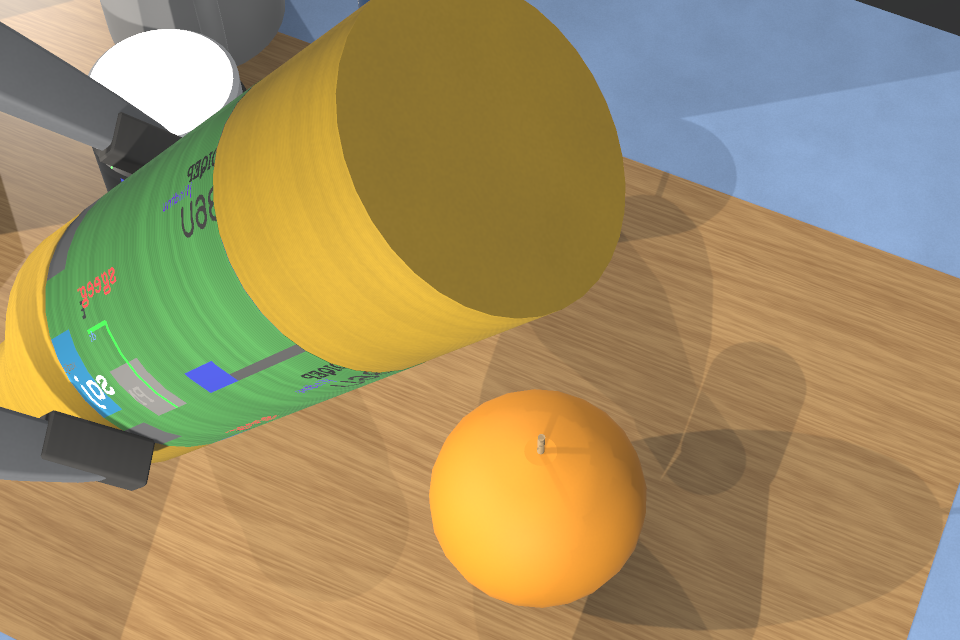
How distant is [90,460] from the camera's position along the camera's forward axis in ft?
1.022

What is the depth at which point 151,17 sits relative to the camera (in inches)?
26.50

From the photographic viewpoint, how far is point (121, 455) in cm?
31.6

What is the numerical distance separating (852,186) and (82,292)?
445mm

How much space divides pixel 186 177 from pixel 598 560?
28.8 cm

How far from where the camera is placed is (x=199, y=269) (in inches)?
10.50

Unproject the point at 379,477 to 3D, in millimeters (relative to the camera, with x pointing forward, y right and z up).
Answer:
(594, -40, -62)

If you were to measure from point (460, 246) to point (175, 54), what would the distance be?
36.0 centimetres

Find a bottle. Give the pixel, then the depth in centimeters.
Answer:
(328, 229), 23.7 centimeters

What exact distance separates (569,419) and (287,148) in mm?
300

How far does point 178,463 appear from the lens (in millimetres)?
597

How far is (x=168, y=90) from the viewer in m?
0.560

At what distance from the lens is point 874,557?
0.575 meters

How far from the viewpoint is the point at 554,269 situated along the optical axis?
250 millimetres

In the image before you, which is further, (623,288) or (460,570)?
(623,288)

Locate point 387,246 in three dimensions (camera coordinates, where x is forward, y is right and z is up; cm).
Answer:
(23.0, -1.4, 1.1)

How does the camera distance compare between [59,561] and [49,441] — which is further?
[59,561]

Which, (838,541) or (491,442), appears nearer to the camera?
(491,442)
